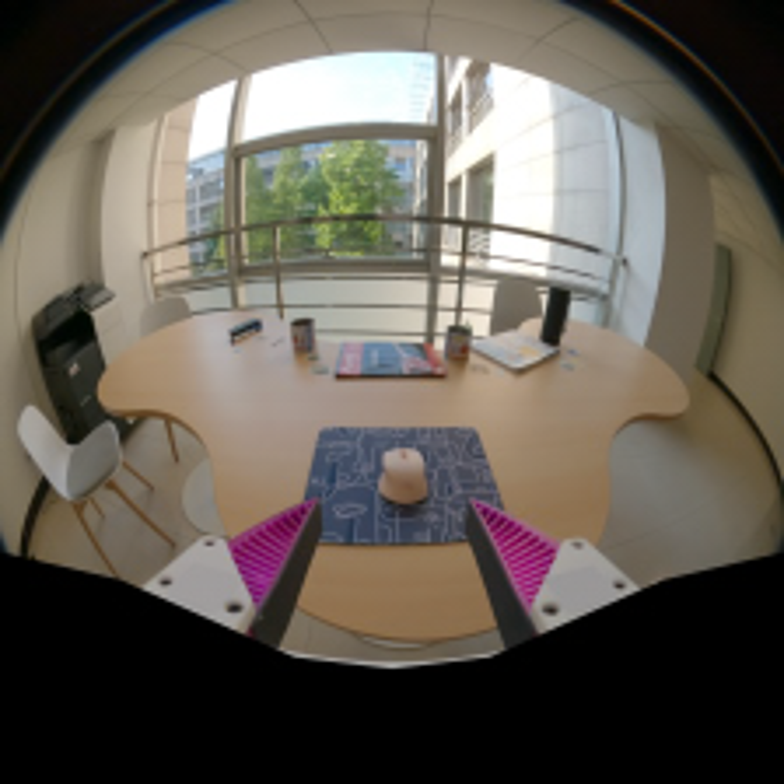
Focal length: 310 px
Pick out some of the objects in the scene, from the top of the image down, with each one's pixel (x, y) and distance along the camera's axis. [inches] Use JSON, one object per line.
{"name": "black cylinder", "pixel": [558, 299], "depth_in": 35.7}
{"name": "white chair", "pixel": [516, 302], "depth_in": 64.6}
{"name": "white chair", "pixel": [169, 309], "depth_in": 54.7}
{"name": "black stapler", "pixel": [243, 330], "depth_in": 38.7}
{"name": "red and blue book", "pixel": [355, 358], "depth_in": 32.4}
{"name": "blue mouse pad", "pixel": [344, 463], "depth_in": 19.6}
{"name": "white computer mouse", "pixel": [400, 477], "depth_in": 17.0}

